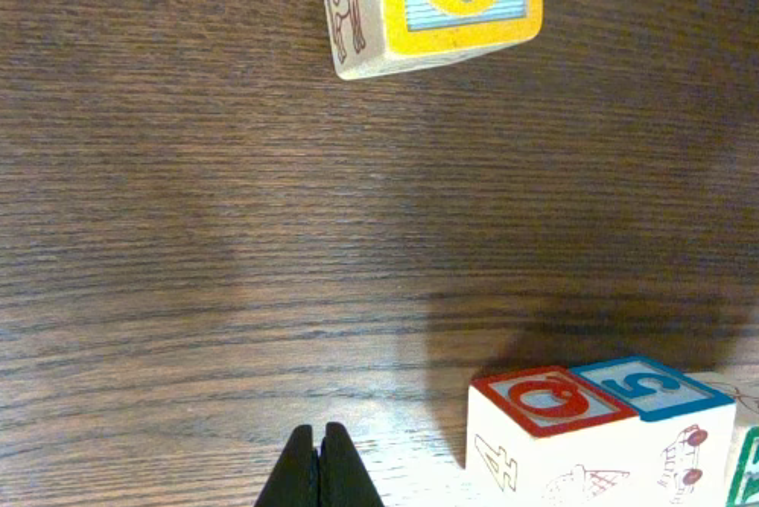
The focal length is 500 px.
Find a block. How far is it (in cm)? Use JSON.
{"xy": [391, 35], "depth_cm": 8.0}
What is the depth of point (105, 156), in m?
0.10
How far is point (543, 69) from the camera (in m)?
0.12
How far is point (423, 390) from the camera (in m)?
0.14
